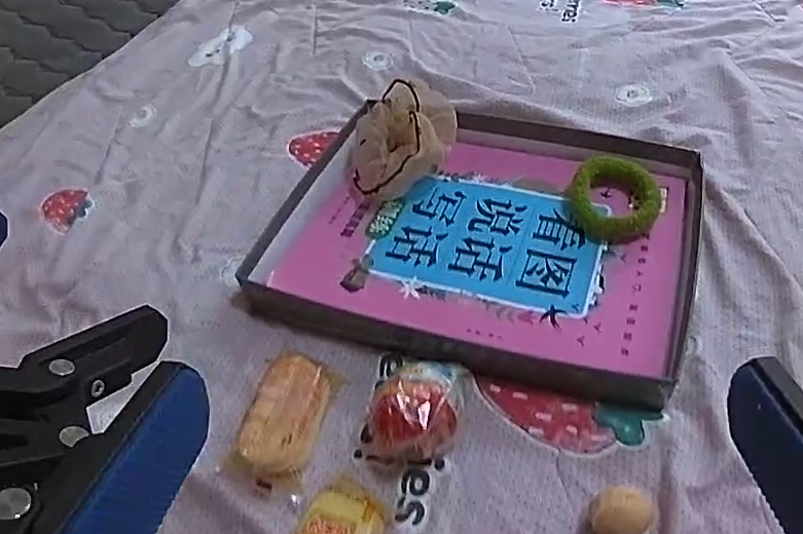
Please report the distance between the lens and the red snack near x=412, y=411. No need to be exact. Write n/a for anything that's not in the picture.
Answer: 0.31 m
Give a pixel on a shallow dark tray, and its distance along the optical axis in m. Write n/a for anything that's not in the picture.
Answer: x=692, y=246, 0.44 m
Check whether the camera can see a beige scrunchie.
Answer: yes
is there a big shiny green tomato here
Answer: no
